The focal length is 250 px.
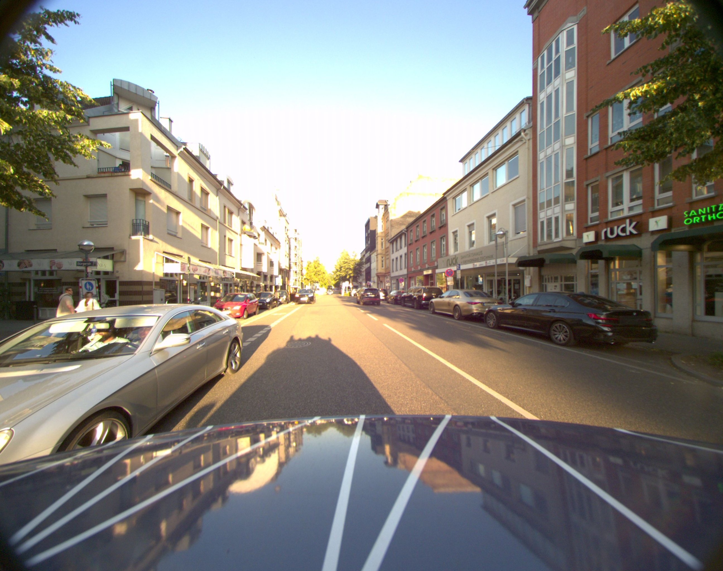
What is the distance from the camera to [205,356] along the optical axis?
3.70m

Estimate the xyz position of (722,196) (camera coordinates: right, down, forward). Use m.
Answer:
(9.69, -2.49, 6.85)

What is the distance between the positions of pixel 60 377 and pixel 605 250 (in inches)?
505

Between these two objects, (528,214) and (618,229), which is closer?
(618,229)

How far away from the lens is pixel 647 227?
8.48 meters

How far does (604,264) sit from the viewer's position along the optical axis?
9783 millimetres

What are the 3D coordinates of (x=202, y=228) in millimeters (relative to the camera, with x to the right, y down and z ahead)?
(-12257, -4587, 19445)

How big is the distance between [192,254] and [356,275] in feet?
133

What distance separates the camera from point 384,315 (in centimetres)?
1506

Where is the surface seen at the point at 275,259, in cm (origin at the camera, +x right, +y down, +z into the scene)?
(-1461, -479, 4232)

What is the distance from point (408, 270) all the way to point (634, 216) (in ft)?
84.3

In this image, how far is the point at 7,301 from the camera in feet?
44.5

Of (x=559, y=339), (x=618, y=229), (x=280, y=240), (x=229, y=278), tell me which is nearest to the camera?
(x=559, y=339)

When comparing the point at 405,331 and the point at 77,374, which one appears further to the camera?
the point at 405,331

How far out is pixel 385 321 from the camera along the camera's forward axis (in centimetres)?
1198

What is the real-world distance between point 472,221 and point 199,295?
21.2 meters

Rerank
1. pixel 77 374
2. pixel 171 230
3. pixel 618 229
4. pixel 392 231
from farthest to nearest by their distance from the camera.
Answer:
pixel 392 231 > pixel 171 230 > pixel 618 229 > pixel 77 374

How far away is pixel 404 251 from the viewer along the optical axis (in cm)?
3627

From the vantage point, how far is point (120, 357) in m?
3.41

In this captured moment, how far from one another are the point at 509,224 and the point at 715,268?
868 cm

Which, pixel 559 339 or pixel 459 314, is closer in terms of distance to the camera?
pixel 559 339

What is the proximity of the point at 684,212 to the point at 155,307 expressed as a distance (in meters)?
21.1

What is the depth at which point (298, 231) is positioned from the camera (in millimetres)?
64929
